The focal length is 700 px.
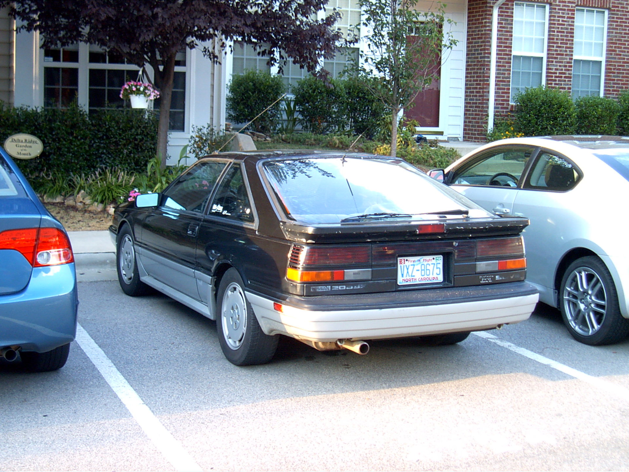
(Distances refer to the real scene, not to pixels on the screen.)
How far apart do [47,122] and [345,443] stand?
878 cm

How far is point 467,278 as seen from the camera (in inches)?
174

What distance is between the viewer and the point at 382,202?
186 inches

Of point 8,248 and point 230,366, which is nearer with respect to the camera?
point 8,248

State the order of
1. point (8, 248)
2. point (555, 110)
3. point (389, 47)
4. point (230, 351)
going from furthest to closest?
point (555, 110) > point (389, 47) > point (230, 351) > point (8, 248)

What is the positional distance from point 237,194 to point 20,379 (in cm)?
189

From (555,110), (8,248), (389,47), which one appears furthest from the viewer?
(555,110)

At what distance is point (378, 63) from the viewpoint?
35.7 feet

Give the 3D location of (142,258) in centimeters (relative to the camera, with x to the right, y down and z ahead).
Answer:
(-156, 20, 631)

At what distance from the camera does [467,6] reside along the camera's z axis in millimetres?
16234

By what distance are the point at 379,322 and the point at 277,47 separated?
285 inches

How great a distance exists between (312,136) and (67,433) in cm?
1062

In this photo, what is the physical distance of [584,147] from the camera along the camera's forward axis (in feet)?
19.4

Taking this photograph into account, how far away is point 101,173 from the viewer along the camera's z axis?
36.7 ft

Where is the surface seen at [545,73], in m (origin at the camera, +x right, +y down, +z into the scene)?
(5.42, -3.82, 16.33)

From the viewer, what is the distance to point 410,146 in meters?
13.7

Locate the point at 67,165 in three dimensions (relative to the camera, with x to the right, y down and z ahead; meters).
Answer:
(-3.86, -1.10, 10.91)

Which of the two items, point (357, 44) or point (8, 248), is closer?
point (8, 248)

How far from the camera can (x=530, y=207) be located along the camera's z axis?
19.9 feet

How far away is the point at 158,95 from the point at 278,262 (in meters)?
7.72

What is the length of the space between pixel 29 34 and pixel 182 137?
3.05 m

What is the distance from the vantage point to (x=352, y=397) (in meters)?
4.34

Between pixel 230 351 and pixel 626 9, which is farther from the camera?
pixel 626 9
